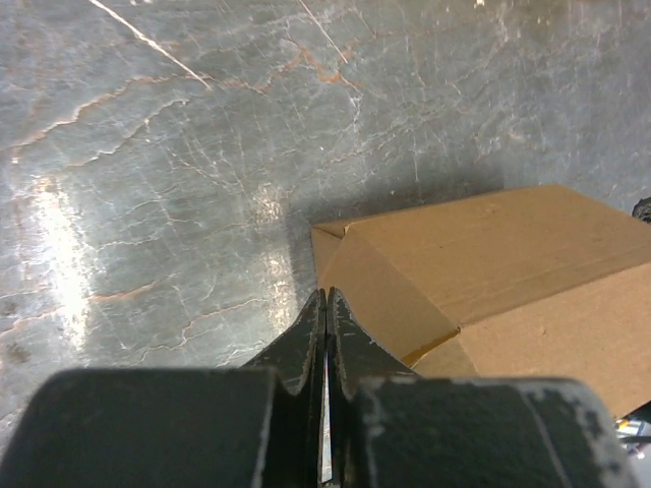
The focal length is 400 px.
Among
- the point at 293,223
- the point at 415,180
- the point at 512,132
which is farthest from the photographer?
the point at 512,132

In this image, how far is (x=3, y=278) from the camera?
0.650ft

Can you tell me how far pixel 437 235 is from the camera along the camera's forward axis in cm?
21.5

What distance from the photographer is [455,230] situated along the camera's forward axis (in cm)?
22.1

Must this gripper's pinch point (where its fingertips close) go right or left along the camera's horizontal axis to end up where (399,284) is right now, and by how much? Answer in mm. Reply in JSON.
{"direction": "right", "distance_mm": 33}

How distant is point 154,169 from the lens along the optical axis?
219mm

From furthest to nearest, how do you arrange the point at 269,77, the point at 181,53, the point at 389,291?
the point at 269,77 → the point at 181,53 → the point at 389,291

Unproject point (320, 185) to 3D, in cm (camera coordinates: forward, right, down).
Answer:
(26.3, -0.7, -3.9)

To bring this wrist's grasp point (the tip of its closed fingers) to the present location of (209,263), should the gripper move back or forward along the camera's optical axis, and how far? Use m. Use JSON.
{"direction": "forward", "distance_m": 0.092}

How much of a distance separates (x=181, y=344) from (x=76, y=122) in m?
0.135

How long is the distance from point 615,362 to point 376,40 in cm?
23.1

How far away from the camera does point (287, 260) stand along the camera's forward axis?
26.2 centimetres

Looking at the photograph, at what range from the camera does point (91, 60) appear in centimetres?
19.7

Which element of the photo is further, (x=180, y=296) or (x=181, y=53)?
(x=180, y=296)

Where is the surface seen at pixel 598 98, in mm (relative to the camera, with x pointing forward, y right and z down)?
(367, 248, -137)

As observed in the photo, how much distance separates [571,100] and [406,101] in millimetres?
179

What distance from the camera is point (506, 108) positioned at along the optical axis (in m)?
0.320

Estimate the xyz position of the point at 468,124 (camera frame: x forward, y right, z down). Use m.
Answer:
(0.306, 0.105, -0.093)

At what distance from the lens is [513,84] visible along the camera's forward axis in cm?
31.9

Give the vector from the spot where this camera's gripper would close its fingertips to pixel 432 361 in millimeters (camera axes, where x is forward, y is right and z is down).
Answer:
(2, 41, 25)

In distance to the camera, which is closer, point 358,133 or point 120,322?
point 120,322

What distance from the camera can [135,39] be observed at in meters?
0.204

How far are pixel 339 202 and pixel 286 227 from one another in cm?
4.1

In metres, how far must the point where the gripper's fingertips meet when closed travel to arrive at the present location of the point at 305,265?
0.121

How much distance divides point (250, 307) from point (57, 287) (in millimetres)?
106

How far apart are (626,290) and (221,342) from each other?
0.740 feet

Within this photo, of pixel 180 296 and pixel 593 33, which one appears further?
pixel 593 33
